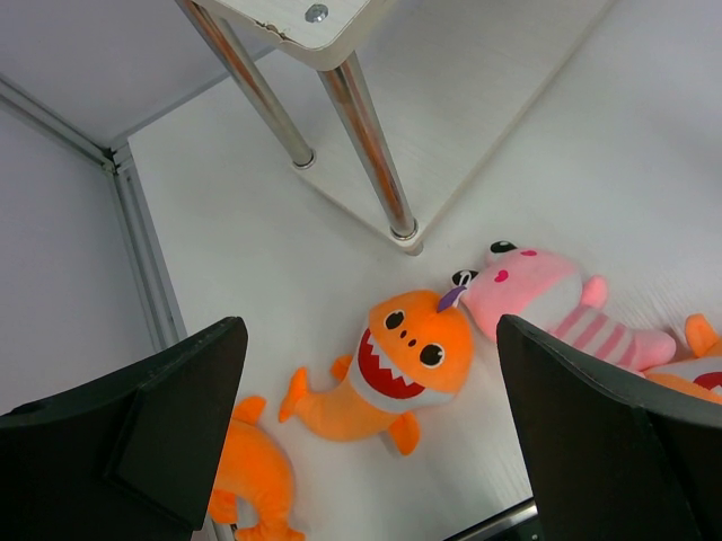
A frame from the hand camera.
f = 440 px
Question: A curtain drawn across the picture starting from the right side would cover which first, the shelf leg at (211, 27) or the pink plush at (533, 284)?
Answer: the pink plush

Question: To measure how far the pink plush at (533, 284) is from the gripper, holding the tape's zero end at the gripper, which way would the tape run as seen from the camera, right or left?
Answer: right

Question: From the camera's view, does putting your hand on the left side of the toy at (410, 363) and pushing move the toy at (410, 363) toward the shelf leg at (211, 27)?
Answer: no

